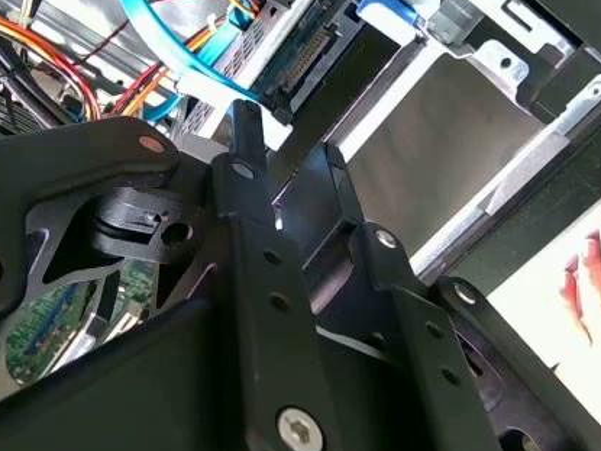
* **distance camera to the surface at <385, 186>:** 27.8 cm
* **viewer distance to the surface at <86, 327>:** 30.7 cm
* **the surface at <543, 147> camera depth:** 17.4 cm
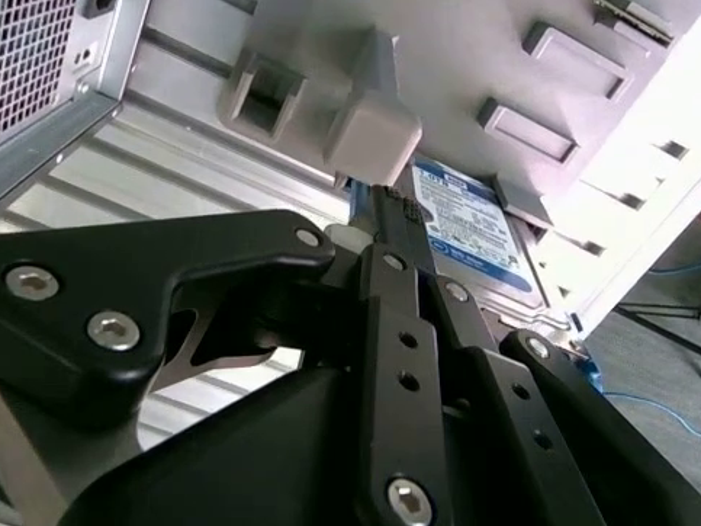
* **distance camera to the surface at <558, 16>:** 30.8 cm
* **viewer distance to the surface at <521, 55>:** 31.9 cm
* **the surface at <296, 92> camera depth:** 30.3 cm
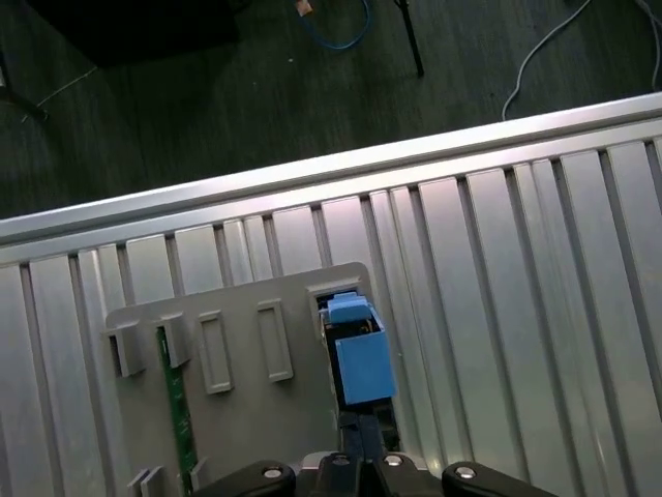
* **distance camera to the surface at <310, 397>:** 31.1 cm
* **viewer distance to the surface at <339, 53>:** 116.9 cm
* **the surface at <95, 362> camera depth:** 31.8 cm
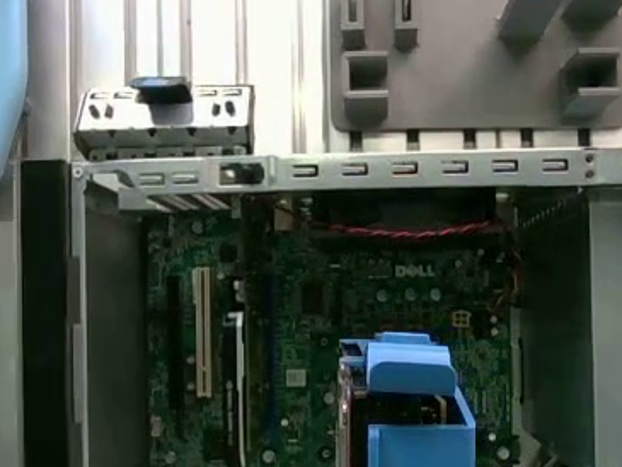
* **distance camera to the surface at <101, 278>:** 34.6 cm
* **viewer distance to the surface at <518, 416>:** 43.7 cm
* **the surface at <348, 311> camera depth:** 44.6 cm
